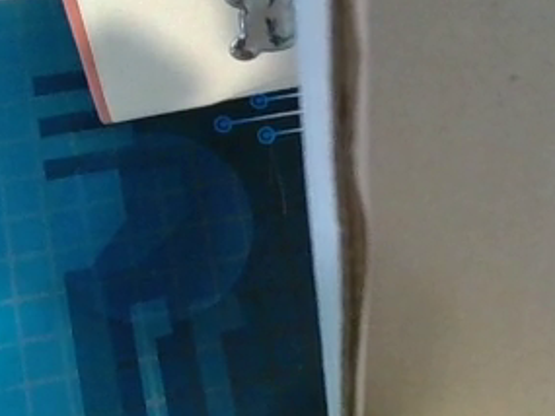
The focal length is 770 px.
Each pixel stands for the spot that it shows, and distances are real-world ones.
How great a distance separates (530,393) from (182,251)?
0.63 m

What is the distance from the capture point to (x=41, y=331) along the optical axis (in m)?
0.69

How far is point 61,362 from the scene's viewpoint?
2.246 ft

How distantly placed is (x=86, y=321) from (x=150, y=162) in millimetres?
158

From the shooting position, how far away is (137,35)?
332mm

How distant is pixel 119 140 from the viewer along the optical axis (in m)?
0.74

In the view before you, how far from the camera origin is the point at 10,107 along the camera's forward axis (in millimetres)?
739

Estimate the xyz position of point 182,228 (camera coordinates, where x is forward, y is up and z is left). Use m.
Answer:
(0.719, -0.019, 0.087)

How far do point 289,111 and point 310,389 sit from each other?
0.877ft

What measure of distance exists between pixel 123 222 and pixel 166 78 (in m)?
0.38

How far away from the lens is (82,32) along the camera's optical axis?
32.5 cm

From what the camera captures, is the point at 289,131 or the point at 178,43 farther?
the point at 289,131

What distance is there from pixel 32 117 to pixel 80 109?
0.148 feet

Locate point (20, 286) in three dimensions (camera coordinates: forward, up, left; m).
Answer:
(0.699, -0.070, 0.227)

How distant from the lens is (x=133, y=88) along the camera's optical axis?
1.171 ft

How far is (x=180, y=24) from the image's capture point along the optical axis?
13.07 inches

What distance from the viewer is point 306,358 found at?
27.41 inches

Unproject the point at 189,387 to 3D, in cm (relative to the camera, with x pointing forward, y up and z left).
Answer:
(68.5, -15.9, 7.6)
